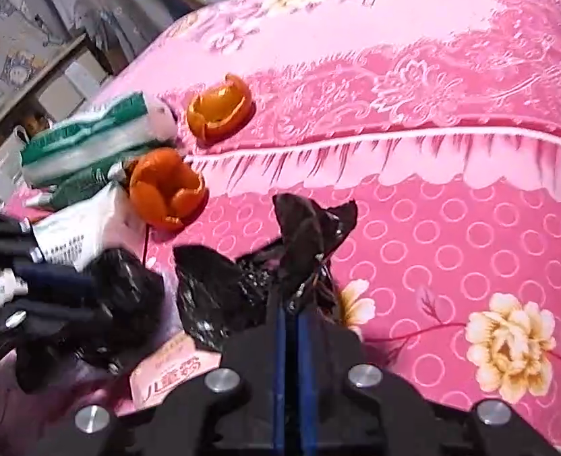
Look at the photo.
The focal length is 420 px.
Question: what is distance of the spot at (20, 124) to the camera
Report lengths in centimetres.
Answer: Somewhere near 208.1 cm.

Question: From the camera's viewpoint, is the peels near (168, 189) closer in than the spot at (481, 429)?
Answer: no

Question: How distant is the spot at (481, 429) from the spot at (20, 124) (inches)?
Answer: Around 104.4 in.

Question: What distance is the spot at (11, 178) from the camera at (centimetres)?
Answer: Close to 202.5 cm.

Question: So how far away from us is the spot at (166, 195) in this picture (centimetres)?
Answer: About 32.1 cm from the camera.

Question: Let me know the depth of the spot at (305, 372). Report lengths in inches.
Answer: Its depth is about 3.5 in.

